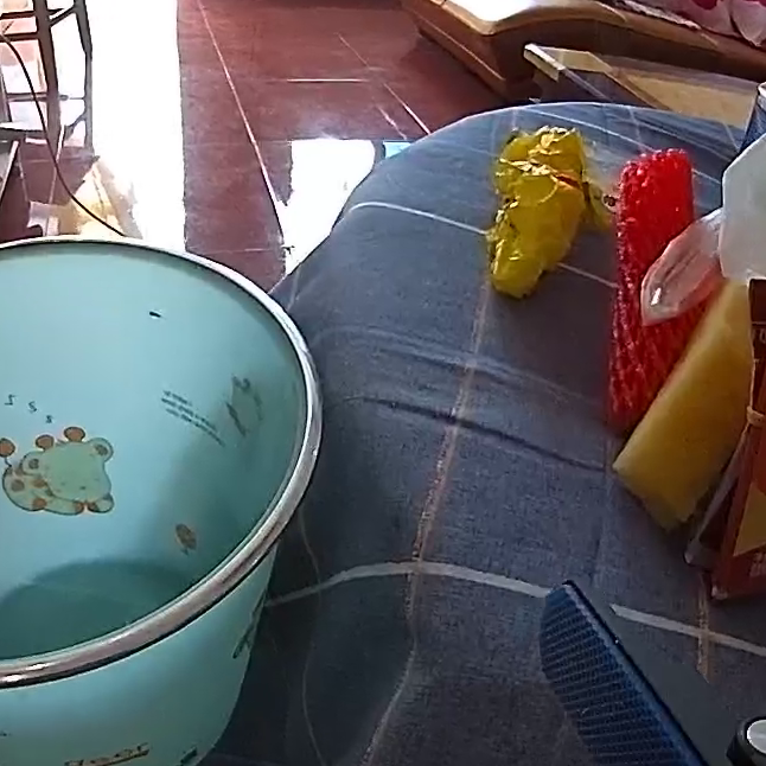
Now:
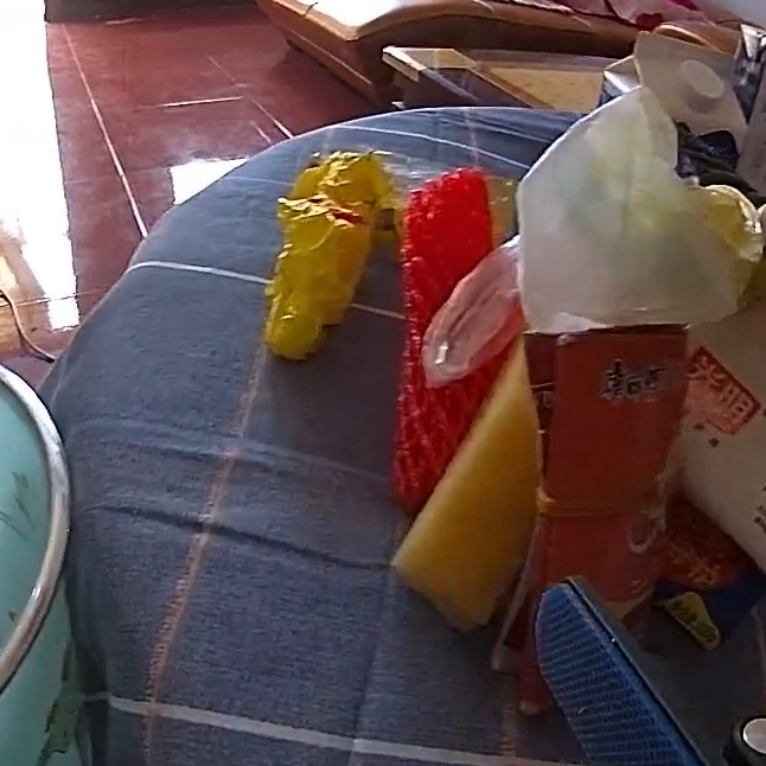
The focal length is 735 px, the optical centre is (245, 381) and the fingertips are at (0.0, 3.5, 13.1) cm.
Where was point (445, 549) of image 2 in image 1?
[657, 456]
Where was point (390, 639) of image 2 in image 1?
[611, 525]
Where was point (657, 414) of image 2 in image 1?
out of view
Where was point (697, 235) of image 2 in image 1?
out of view
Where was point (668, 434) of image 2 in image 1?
out of view
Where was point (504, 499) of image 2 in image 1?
[711, 417]
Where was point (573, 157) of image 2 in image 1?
[762, 153]
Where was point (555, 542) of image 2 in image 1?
[761, 450]
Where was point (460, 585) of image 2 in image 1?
[669, 486]
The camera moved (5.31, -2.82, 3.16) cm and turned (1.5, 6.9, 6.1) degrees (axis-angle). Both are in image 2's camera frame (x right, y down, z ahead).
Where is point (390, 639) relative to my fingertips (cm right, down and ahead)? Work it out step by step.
Same point in image 1: (611, 525)
Lens distortion: large, but it has little effect on this depth
Corrected for the turn = (611, 525) rotated by (-1.5, -6.9, -6.1) degrees = (521, 504)
Disparity in y = 504 - 639 = -135 px
Pixels from centre = 504 - 381 = 123 px
Depth = (focal length * move down - pixels from centre * move ahead) / disparity = (735 * (-2.82) - 123 * 3.16) / (-135) = (-2072.7 - 388.68) / (-135) = -2461.38 / (-135) = 18.2 cm
Right of the camera: about 3.8 cm
Down from the camera: about 6.8 cm
From the fingertips = (right, down, depth) - fingertips = (3.8, 6.8, 18.2) - (0.0, 3.5, 13.1) = (3.8, 3.3, 5.1) cm
If I closed now, would that point be between the fingertips? no
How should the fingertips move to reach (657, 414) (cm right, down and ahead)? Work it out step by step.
Same point in image 1: out of view, so can't triangulate
Depth by eye: about 14.1 cm
Right of the camera: about 8.9 cm
Down from the camera: about 0.7 cm
From the fingertips = (right, down, depth) - fingertips = (8.9, 0.7, 14.1) - (0.0, 3.5, 13.1) = (8.9, -2.8, 1.0) cm
If I closed now, would that point be between the fingertips? no
